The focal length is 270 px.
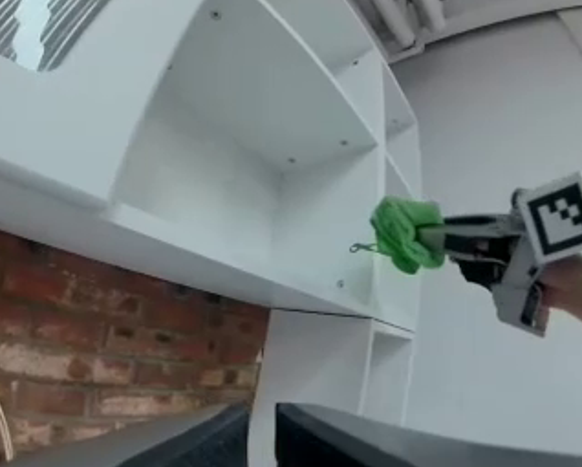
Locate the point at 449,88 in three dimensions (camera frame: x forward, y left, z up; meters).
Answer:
(1.208, -0.768, 0.708)

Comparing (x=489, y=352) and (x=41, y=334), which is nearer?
(x=41, y=334)

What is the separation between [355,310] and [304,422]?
0.323 meters

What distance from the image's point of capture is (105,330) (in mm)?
378

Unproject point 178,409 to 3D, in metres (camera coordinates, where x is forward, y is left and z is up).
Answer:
(0.452, 0.219, -0.347)

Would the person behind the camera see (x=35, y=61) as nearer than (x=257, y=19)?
Yes

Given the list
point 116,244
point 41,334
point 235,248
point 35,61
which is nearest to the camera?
point 35,61

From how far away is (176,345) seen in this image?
1.555 feet

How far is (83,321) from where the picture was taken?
35.4 centimetres

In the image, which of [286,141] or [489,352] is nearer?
[286,141]

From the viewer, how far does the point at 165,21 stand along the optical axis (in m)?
0.173

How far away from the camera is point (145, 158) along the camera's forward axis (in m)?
0.410

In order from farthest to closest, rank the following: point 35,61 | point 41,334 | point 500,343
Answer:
point 500,343 → point 41,334 → point 35,61

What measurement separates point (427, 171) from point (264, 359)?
3.394ft

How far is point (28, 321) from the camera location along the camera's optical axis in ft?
0.949

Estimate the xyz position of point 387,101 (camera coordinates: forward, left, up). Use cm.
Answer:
(77.7, -28.4, 38.9)

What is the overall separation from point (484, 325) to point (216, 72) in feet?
3.382

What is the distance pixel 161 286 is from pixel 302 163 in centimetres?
39.8

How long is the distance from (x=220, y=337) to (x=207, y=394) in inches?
5.03

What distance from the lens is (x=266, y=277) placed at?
254 mm

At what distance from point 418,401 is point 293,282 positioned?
35.06 inches

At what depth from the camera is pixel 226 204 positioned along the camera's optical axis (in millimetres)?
526

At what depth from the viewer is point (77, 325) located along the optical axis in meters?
0.346
